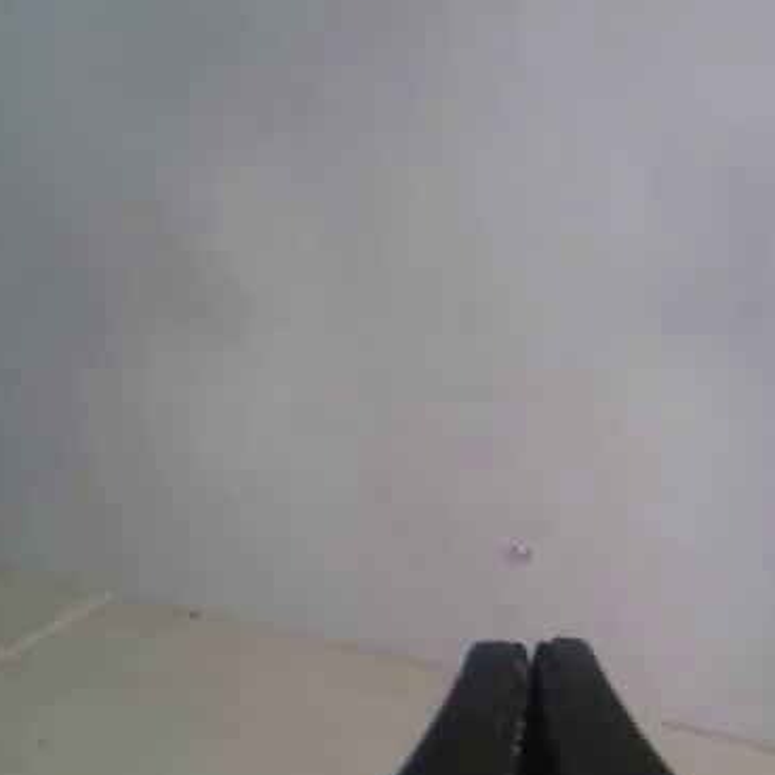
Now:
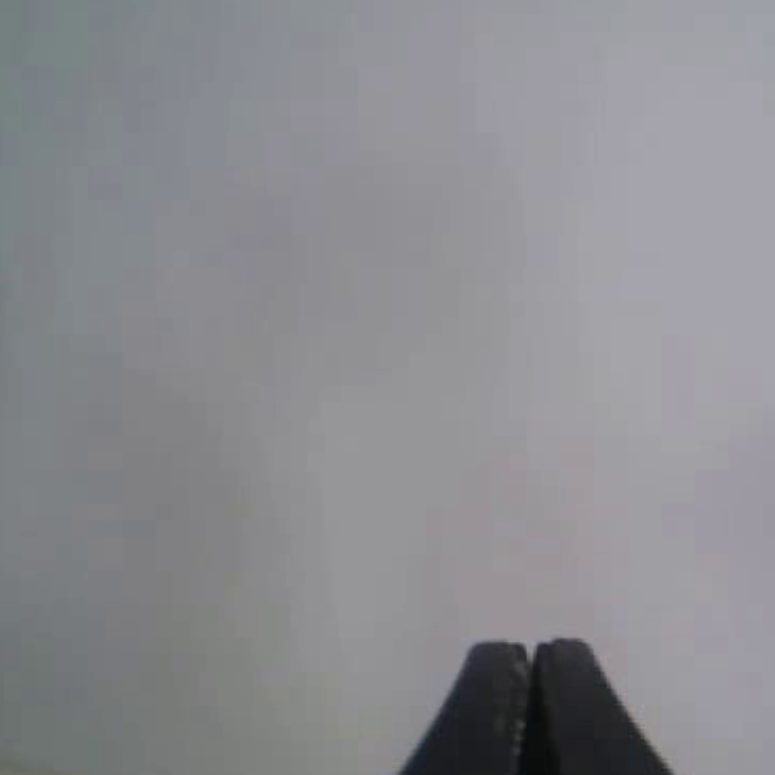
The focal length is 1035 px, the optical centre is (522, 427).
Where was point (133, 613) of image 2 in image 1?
[60, 406]
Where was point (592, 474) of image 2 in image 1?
[550, 247]
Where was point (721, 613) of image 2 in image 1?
[690, 399]
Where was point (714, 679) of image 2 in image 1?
[681, 467]
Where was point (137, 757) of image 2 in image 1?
[82, 552]
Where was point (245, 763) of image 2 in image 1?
[193, 557]
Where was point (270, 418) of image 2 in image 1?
[185, 187]
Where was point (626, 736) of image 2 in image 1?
on the gripper
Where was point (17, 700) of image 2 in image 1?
out of view
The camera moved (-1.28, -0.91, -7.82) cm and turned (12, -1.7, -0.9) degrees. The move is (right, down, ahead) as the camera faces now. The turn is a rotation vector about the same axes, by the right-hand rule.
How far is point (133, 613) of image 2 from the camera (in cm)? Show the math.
In image 1: (60, 406)
Lens distortion: small
With the camera's turn undone = (60, 406) rotated by (-12, 1.7, 0.9) degrees = (88, 617)
Disparity in x = 88 - 133 = -45 px
Pixels from centre = 88 - 522 = -434 px
Depth = (focal length * move right - pixels from centre * move ahead) / disparity = (1035 * (-1.28) - (-434) * (-7.82)) / (-45) = (-1324.8 - 3393.88) / (-45) = -4718.68 / (-45) = 104.9 cm
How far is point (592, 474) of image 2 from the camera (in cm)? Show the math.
In image 1: (550, 247)
Lens distortion: small
With the camera's turn undone = (550, 247) rotated by (-12, 1.7, 0.9) degrees = (581, 466)
Disparity in x = 581 - 592 = -11 px
Pixels from centre = 581 - 522 = 59 px
Depth = (focal length * move right - pixels from centre * move ahead) / disparity = (1035 * (-1.28) - 59 * (-7.82)) / (-11) = (-1324.8 - (-461.38)) / (-11) = -863.42 / (-11) = 78.5 cm
